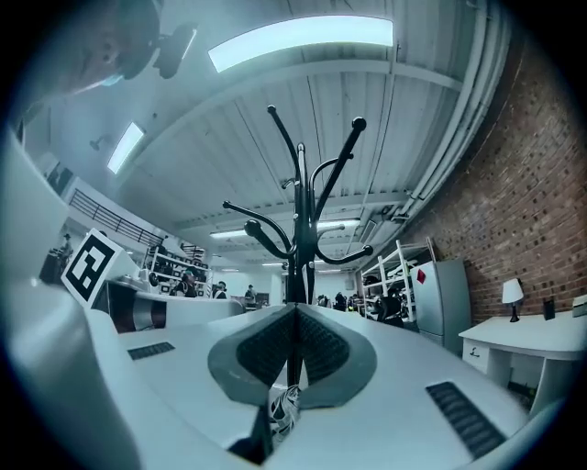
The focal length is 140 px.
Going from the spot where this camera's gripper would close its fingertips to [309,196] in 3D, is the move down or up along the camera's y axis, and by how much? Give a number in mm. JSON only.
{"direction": "up", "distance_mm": 147}

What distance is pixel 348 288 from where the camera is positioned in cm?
507.2

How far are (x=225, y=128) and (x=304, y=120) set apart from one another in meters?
0.900

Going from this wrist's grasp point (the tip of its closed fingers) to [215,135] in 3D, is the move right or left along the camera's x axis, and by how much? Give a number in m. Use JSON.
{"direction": "left", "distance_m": 0.956}

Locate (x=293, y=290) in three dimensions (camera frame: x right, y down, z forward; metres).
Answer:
(-0.006, 0.093, 0.232)

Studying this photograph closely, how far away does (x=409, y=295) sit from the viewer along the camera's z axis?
158.1 cm

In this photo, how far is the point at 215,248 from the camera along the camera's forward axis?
4262 mm

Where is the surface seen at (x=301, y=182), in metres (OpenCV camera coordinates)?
(0.012, -0.133, 0.321)

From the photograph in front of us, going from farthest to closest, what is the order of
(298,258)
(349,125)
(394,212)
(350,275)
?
(350,275), (394,212), (349,125), (298,258)

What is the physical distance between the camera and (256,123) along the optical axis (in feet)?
4.047

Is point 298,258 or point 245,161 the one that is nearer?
point 298,258

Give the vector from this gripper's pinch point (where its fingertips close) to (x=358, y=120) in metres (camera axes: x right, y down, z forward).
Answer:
(0.098, -0.225, 0.052)

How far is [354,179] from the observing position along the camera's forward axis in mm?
1986

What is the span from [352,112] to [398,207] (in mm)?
1876

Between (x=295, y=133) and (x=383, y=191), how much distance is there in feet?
5.918

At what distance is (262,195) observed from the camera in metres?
2.379

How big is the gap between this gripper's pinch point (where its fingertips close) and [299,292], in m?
0.128

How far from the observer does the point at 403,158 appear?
4.925 feet

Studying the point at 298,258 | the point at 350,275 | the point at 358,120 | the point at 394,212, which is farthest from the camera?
the point at 350,275

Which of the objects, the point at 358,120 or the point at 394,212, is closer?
the point at 358,120

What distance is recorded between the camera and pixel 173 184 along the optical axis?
1942mm

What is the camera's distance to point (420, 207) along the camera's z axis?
1.922 meters

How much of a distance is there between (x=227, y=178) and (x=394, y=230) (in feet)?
12.052

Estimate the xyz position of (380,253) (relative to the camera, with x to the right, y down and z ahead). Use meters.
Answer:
(2.629, 0.525, 3.944)

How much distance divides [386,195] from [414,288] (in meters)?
1.602

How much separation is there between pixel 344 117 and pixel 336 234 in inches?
119.91
